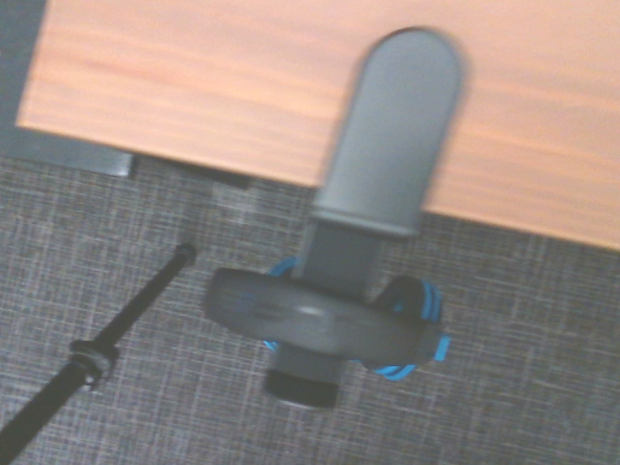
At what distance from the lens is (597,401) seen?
101.2cm

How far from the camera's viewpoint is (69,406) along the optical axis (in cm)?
102.5

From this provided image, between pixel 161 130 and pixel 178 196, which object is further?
pixel 178 196

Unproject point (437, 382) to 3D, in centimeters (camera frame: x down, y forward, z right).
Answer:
(20.6, 101.5, 17.5)

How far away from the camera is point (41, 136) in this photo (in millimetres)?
551

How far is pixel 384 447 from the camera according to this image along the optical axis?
3.354 feet

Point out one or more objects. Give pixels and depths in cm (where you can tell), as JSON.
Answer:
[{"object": "dark grey hanger", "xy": [372, 180]}, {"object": "carpet floor", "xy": [53, 240], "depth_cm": 101.9}]

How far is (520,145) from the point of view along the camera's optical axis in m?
0.255

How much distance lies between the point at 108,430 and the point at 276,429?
0.768 feet

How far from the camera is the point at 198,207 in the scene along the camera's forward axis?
1011 mm

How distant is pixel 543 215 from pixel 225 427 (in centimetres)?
83.9

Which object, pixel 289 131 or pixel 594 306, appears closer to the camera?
pixel 289 131

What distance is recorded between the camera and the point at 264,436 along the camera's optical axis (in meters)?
1.024

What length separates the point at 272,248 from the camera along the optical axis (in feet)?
3.318

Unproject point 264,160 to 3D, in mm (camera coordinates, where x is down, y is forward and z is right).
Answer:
(-25, 257, -16)

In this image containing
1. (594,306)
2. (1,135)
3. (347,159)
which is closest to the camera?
(347,159)

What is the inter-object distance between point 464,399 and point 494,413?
0.147 ft

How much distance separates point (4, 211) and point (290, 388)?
0.793 meters
